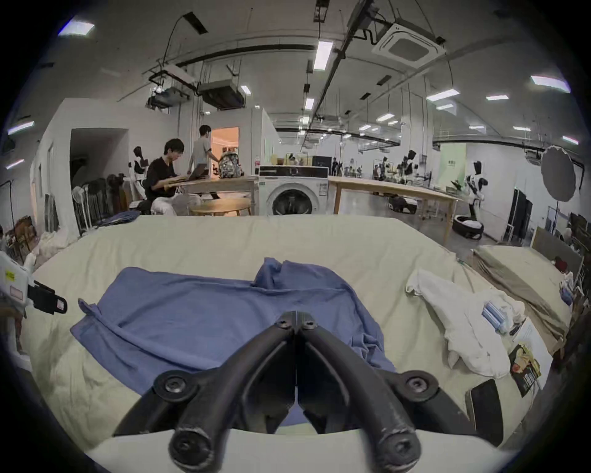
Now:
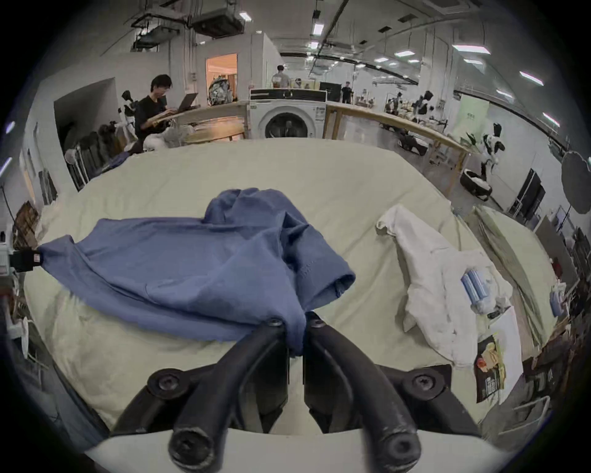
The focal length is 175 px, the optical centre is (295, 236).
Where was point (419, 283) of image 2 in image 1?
[451, 327]
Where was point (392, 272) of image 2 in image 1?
[428, 325]
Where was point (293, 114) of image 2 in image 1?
[298, 190]
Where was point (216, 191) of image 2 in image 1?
[249, 267]
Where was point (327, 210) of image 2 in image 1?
[360, 283]
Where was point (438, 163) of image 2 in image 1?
[429, 217]
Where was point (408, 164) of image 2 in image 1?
[410, 228]
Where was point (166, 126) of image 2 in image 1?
[175, 192]
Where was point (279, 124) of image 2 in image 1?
[283, 199]
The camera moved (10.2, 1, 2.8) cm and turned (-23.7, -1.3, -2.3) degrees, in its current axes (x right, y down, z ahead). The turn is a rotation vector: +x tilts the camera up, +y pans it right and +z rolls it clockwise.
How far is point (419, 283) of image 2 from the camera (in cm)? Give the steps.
Same point in image 1: (451, 327)
Lens distortion: too large to triangulate
Estimated depth ~ 23.5 cm
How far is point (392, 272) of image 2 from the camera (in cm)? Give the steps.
Same point in image 1: (428, 325)
Lens distortion: too large to triangulate
Estimated depth ~ 28.7 cm
